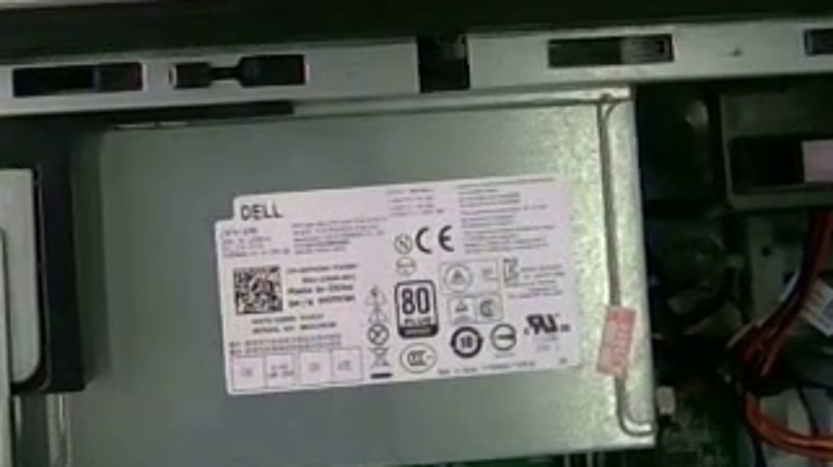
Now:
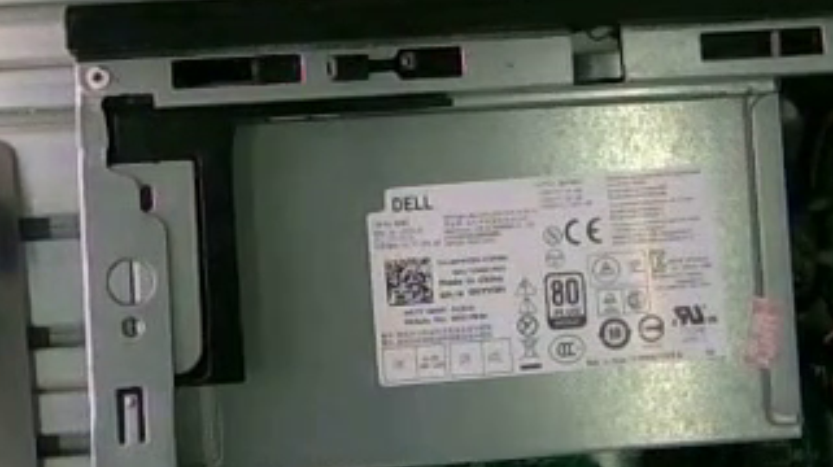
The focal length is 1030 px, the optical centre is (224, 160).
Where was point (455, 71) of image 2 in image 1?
[298, 79]
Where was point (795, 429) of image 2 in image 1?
[649, 438]
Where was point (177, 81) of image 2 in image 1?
[18, 89]
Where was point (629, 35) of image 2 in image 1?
[475, 42]
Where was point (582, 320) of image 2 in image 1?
[433, 329]
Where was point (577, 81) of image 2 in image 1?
[423, 89]
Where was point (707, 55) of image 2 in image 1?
[554, 62]
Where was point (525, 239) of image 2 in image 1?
[375, 248]
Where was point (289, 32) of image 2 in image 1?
[130, 40]
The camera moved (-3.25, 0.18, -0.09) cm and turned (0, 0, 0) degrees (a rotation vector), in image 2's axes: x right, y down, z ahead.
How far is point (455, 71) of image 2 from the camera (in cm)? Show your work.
Same point in image 1: (298, 79)
Lens distortion: small
With the camera's turn undone = (298, 79) rotated by (0, 0, 0) degrees = (298, 79)
Parallax in x = 298 - 455 = -157 px
Pixels from centre = 298 - 224 = 74 px
Depth = (focal length * move right - pixels from centre * move ahead) / parallax = (1030 * (-3.25) - 74 * (-0.09)) / (-157) = (-3347.5 - (-6.66)) / (-157) = -3340.84 / (-157) = 21.3 cm
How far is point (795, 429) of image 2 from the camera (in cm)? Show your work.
Same point in image 1: (649, 438)
Lens distortion: small
With the camera's turn undone = (649, 438) rotated by (0, 0, 0) degrees = (649, 438)
Parallax in x = 649 - 795 = -146 px
Pixels from centre = 649 - 224 = 425 px
Depth = (focal length * move right - pixels from centre * move ahead) / parallax = (1030 * (-3.25) - 425 * (-0.09)) / (-146) = (-3347.5 - (-38.25)) / (-146) = -3309.25 / (-146) = 22.7 cm
